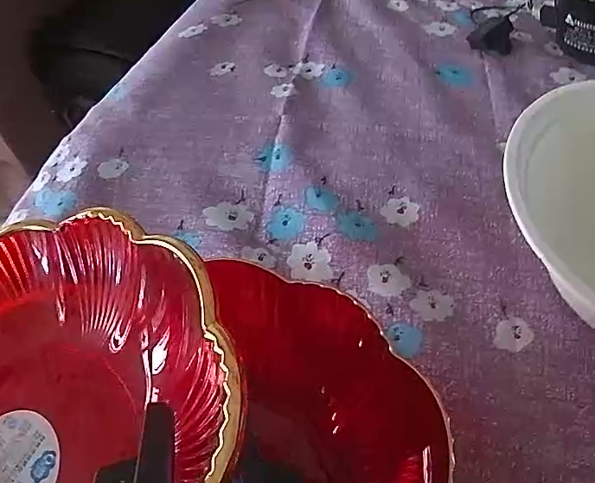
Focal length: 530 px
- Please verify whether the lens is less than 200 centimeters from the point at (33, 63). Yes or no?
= Yes
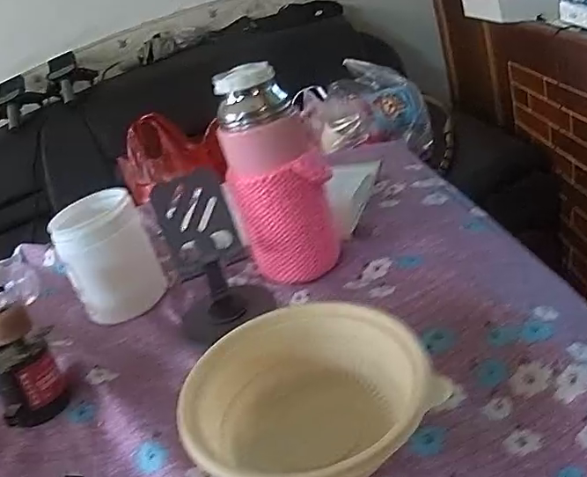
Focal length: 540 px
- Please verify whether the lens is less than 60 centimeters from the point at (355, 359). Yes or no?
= Yes
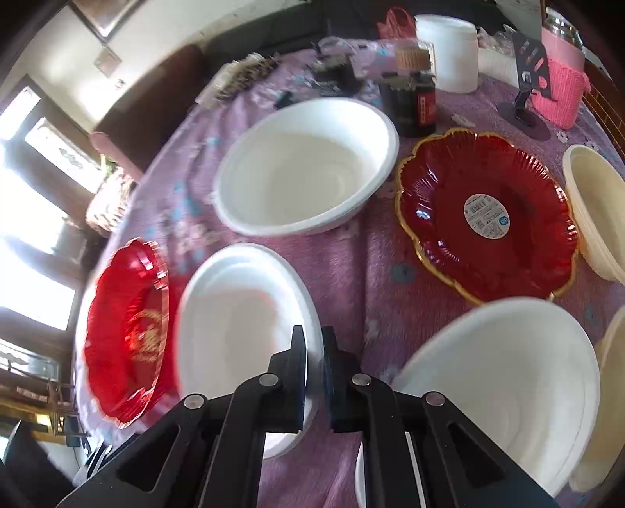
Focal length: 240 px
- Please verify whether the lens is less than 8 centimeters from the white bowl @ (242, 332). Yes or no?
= No
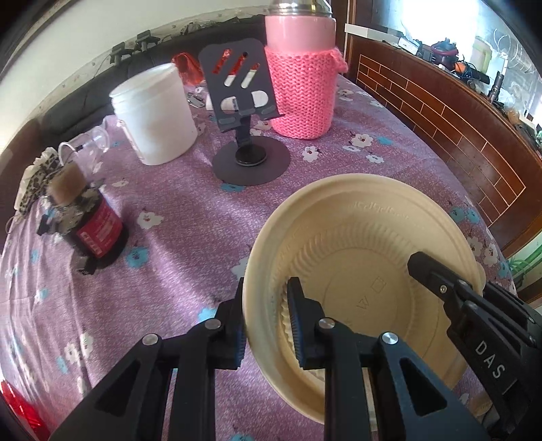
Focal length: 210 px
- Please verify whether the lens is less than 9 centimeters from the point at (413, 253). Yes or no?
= No
